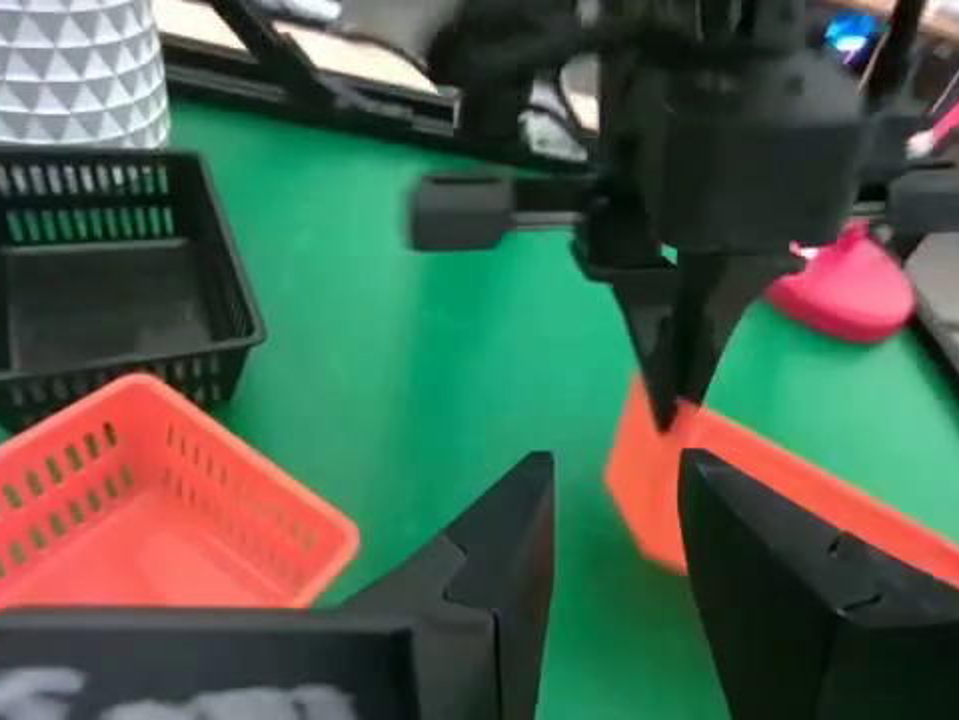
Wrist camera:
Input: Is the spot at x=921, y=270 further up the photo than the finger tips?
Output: Yes.
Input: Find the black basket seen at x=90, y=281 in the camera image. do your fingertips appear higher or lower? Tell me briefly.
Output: The fingertips are lower in the camera image.
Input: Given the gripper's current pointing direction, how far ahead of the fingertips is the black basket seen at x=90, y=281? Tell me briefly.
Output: Close to 9 inches.
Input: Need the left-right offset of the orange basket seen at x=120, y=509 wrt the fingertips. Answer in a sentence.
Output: My estimate is 7 inches to the left.
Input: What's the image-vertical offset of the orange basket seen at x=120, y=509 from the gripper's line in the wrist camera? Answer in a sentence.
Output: You need 3 inches down.
